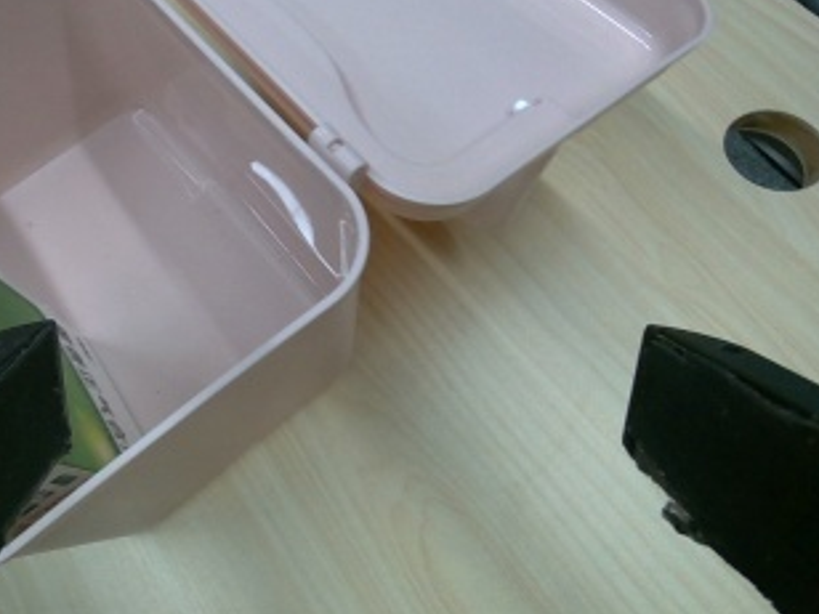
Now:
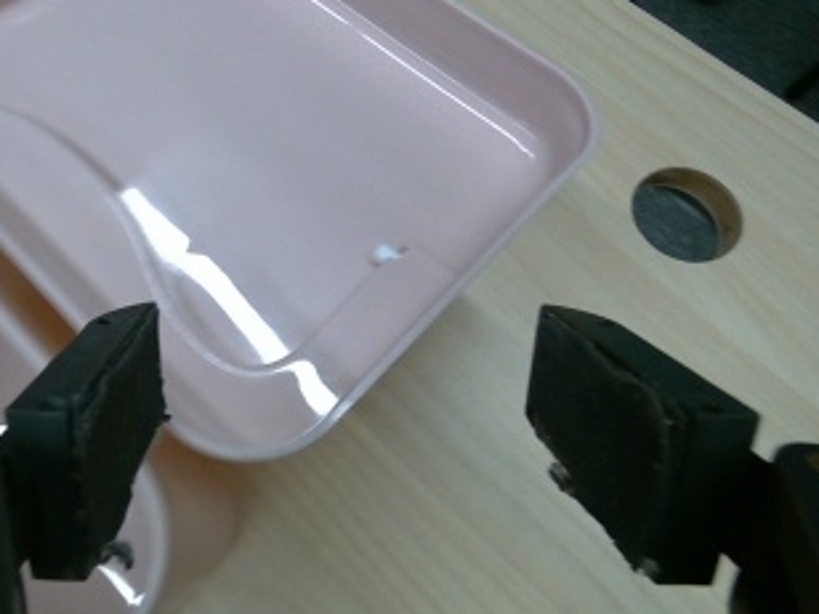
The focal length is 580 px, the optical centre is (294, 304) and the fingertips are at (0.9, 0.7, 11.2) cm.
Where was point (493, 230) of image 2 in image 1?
[610, 97]
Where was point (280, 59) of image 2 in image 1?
out of view
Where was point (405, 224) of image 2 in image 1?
[537, 86]
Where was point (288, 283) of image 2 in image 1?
[442, 118]
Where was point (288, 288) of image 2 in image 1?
[442, 122]
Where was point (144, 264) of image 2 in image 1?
[342, 89]
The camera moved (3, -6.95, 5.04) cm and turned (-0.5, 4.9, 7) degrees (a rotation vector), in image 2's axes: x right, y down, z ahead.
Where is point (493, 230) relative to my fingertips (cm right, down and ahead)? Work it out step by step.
Same point in image 1: (610, 97)
Lens distortion: small
Without the rotation = (610, 97) rotated by (0.5, -4.9, -7) degrees = (523, 67)
Shift in y = 67 - 230 = -163 px
Pixels from centre = 67 - 304 = -237 px
Depth = (focal length * move down - pixels from centre * move ahead) / shift = (580 * (-6.95) - (-237) * 5.04) / (-163) = (-4031 - (-1194.48)) / (-163) = -2836.52 / (-163) = 17.4 cm
Right of the camera = (x - centre x) * depth / focal length = (493 - 294) * 17.4 / 580 = 6.0 cm
Down from the camera = (y - centre y) * depth / focal length = (230 - 304) * 17.4 / 580 = -2.2 cm
From the fingertips = (right, down, depth) - fingertips = (6.0, -2.2, 17.4) - (0.9, 0.7, 11.2) = (5.1, -2.9, 6.2) cm
Would the fingertips close on that exact spot? no
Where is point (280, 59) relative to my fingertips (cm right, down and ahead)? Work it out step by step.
Same point in image 1: out of view, so can't triangulate
Estimated depth ≈ 19.9 cm
Right of the camera = (x - centre x) * depth / focal length = (280 - 294) * 19.9 / 580 = -0.5 cm
Down from the camera = (y - centre y) * depth / focal length = (59 - 304) * 19.9 / 580 = -8.4 cm
From the fingertips = (right, down, depth) - fingertips = (-0.5, -8.4, 19.9) - (0.9, 0.7, 11.2) = (-1.4, -9.1, 8.7) cm
Would the fingertips close on that exact spot? no
